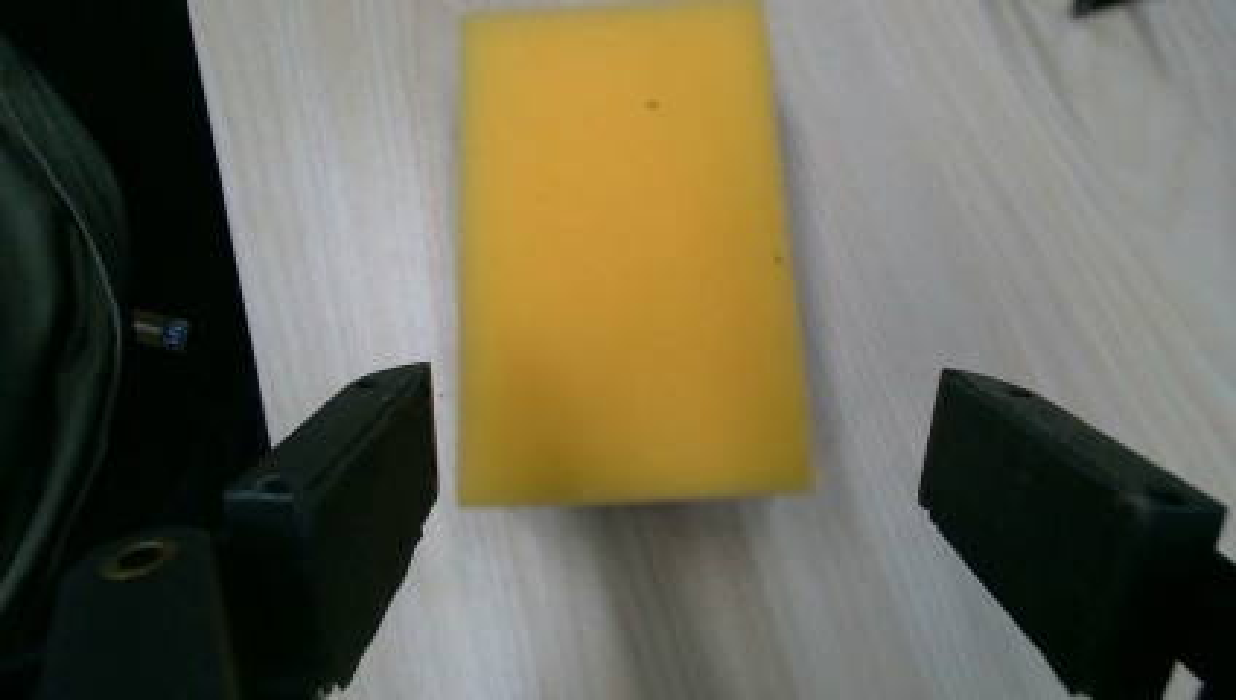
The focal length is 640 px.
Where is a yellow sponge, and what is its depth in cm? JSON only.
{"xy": [634, 386], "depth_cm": 12.5}
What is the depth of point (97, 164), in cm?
28.2
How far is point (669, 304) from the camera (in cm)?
12.8
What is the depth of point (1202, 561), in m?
0.061
